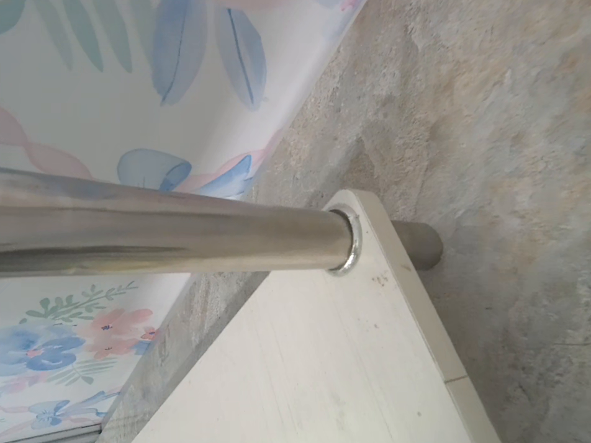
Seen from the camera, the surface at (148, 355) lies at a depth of 599 mm.
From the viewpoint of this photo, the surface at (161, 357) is 551 mm away.
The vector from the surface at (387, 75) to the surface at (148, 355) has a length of 504 mm.
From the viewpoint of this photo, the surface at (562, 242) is 175 mm away.
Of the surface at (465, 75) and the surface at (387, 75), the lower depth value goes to the surface at (465, 75).
